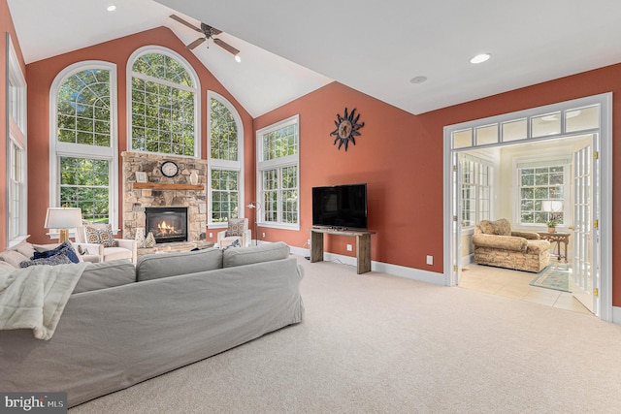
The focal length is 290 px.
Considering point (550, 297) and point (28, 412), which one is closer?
point (28, 412)

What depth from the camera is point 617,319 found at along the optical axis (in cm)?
292

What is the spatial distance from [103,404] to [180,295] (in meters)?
0.72

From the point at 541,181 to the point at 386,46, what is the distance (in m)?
6.17

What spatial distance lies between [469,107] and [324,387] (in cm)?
384

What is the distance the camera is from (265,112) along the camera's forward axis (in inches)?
302

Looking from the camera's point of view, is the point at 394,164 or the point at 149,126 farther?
the point at 149,126

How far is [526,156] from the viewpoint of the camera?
668cm

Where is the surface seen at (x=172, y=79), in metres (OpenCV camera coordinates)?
(-3.27, -3.03, 6.89)

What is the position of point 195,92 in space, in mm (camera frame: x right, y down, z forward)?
(-2831, -2819, 7176)

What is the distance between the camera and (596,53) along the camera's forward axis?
2.70 m

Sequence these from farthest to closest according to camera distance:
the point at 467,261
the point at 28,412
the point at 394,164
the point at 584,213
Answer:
the point at 467,261 → the point at 394,164 → the point at 584,213 → the point at 28,412

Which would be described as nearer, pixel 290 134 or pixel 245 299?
pixel 245 299

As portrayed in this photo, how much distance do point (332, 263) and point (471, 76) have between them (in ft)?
12.5

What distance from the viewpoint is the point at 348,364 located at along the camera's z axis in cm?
217

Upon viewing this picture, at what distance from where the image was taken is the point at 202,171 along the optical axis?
711 cm

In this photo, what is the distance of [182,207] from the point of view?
6852 millimetres

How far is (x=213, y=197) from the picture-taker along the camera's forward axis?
7.64 m

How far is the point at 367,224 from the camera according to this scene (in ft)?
16.3

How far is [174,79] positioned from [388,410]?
25.2ft

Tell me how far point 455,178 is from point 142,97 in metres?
6.55

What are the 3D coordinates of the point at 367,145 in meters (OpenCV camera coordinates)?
(1.00, -1.08, 5.14)

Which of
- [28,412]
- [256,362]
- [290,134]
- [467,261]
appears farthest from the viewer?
[290,134]
